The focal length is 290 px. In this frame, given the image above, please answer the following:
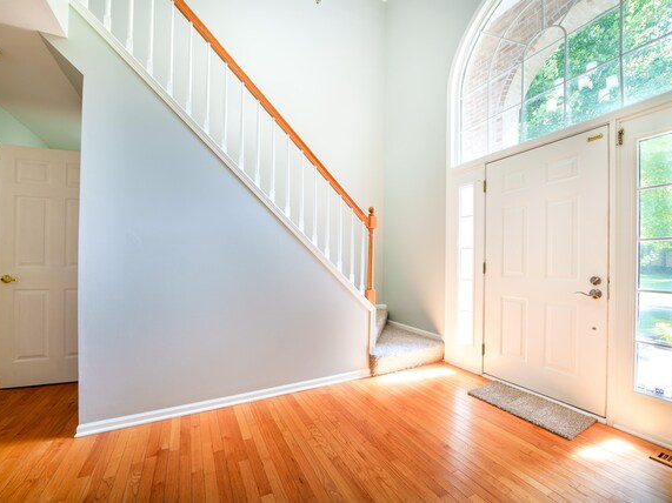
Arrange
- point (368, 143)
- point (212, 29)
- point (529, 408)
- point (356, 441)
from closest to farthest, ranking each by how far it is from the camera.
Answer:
point (356, 441)
point (529, 408)
point (212, 29)
point (368, 143)

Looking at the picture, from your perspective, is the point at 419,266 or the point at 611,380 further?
the point at 419,266

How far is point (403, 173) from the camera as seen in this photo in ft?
13.1

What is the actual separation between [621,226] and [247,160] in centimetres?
348

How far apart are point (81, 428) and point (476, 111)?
4.38 metres

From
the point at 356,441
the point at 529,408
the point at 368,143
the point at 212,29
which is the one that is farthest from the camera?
the point at 368,143

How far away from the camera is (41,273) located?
8.68 feet

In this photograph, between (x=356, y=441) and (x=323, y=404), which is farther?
(x=323, y=404)

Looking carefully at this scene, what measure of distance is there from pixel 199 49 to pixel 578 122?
3.82m

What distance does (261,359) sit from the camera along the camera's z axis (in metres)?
2.42

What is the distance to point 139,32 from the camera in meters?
3.04

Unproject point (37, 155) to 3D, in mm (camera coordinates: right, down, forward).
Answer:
(-2802, -898, 2662)

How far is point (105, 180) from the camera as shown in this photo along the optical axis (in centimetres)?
196

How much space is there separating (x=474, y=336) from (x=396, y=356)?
841 millimetres

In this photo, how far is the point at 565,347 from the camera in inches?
91.6

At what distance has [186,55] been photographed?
3.24 metres

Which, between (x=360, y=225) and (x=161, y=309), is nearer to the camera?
(x=161, y=309)

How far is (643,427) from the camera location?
1941mm

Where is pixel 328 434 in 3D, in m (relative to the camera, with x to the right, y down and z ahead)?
(-0.05, 1.25, 1.97)

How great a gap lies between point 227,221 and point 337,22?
3515mm

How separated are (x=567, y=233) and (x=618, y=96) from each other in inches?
40.1

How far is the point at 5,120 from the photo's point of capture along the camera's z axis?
2.75 m

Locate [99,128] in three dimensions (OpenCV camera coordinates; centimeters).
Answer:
(-162, -84, 194)
